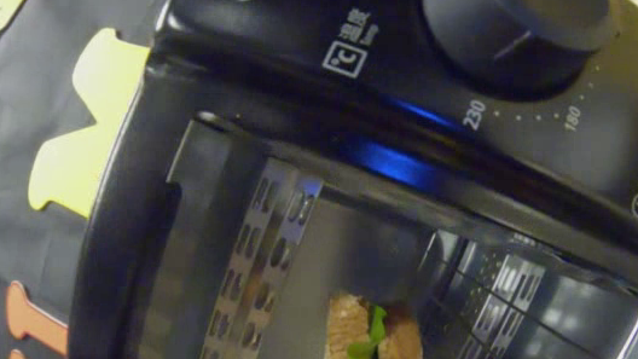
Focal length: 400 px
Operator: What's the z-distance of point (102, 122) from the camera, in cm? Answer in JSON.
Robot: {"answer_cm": 55.2}
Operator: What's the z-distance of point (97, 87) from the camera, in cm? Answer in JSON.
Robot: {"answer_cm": 56.1}
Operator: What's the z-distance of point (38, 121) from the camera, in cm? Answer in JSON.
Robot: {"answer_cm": 56.8}
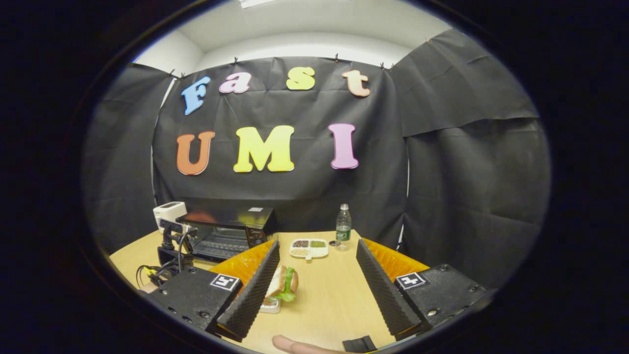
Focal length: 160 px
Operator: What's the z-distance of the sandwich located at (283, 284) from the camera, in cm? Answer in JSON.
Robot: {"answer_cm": 26.2}
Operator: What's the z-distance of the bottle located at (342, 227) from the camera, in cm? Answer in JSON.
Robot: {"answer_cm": 58.7}
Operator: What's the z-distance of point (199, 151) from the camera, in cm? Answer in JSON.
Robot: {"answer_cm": 80.2}
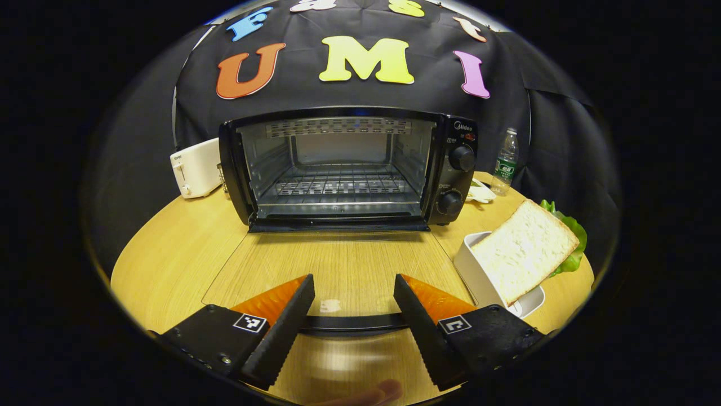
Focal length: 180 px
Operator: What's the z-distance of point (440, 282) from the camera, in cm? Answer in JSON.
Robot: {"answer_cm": 16.8}
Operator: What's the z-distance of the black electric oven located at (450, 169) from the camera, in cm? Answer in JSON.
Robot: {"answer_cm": 18.4}
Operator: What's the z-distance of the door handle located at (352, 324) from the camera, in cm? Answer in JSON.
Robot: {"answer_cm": 11.7}
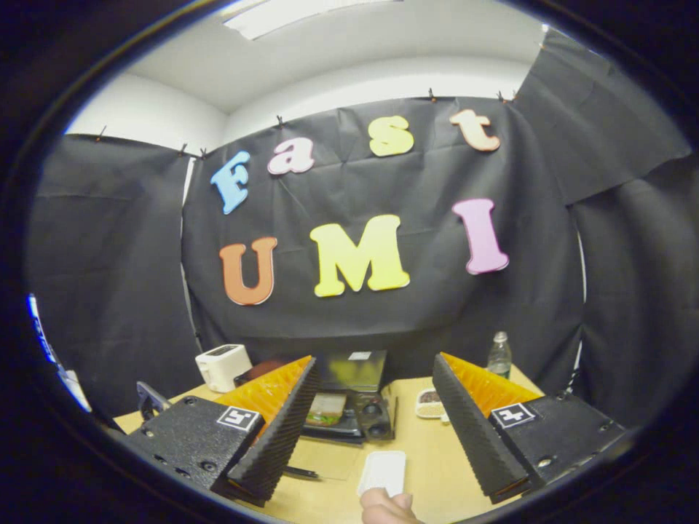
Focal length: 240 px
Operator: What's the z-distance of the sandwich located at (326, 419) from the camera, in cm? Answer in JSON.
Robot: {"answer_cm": 41.6}
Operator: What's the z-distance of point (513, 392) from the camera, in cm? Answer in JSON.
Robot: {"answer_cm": 7.6}
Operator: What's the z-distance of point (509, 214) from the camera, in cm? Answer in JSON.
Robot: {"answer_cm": 73.5}
